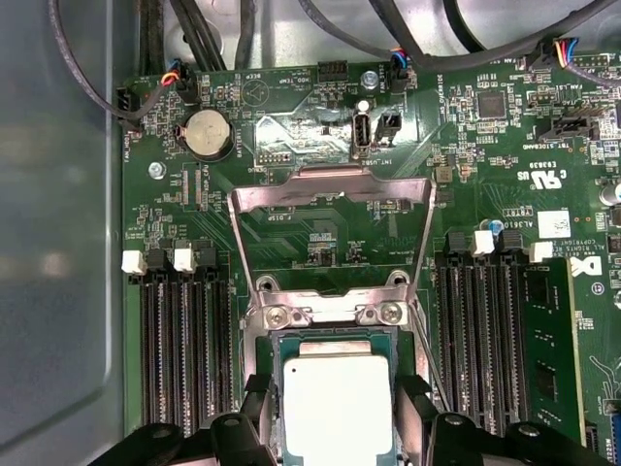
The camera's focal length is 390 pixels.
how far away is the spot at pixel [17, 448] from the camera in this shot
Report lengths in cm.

The depth is 11.0cm.

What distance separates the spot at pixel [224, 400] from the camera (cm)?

I'd say 15.9cm.

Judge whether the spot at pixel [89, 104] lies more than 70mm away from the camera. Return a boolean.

true

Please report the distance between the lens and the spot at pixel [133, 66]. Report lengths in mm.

Its depth is about 182mm.

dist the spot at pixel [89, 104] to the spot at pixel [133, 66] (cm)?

About 4.2cm, straight-line.

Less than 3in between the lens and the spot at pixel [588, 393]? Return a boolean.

false

